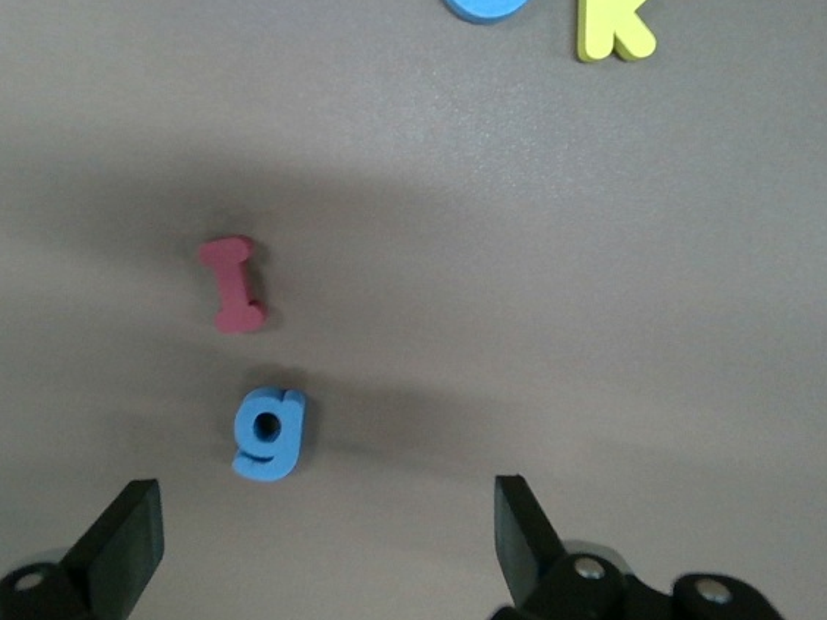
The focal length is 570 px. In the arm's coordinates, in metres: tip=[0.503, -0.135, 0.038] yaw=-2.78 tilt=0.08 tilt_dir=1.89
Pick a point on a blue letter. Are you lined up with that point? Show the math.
Blue letter: pixel (475, 3)
Spot straight below the gripper: (336, 421)
Gap right in the picture ≈ 0.046 m
Gap up in the picture ≈ 0.139 m
Picture right, in the arm's axes = (cos(yaw), sin(yaw)) = (cos(-2.78), sin(-2.78)) = (-0.935, -0.354)
Picture up, in the arm's axes = (-sin(yaw), cos(yaw)) = (0.354, -0.935)
Move = gap right * picture right + gap up * picture up = 0.046 * (-0.935, -0.354) + 0.139 * (0.354, -0.935) = (0.006, -0.146) m
Goal = tip + move = (0.503, -0.135) + (0.006, -0.146) = (0.509, -0.281) m
Distance to move = sqrt(0.006^2 + (-0.146)^2) = 0.146 m
Lined up (within 0.02 m)? 0.146 >= 0.02, so no
